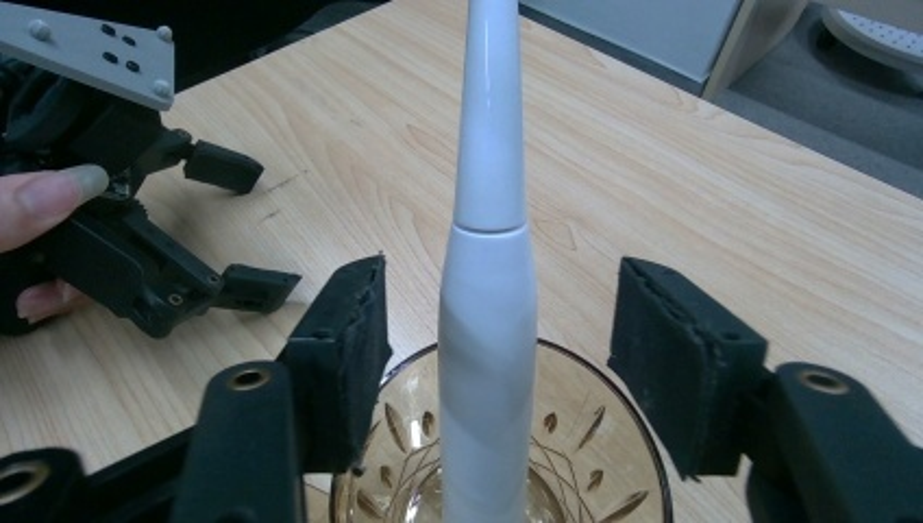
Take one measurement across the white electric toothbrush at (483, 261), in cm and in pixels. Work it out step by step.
Actual size ~ 1.6 cm
Edges: (445, 261), (532, 261)
Apparent size = 532 - 445 = 87 px
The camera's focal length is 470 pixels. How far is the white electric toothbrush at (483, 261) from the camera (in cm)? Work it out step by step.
Depth = focal length * actual size / apparent size = 470 * 1.6 / 87 = 8.6 cm
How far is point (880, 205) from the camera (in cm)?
29.2
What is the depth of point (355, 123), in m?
0.344
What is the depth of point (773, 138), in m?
0.331
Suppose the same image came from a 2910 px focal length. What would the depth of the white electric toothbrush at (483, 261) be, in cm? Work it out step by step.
Depth = focal length * actual size / apparent size = 2910 * 1.6 / 87 = 53.5 cm
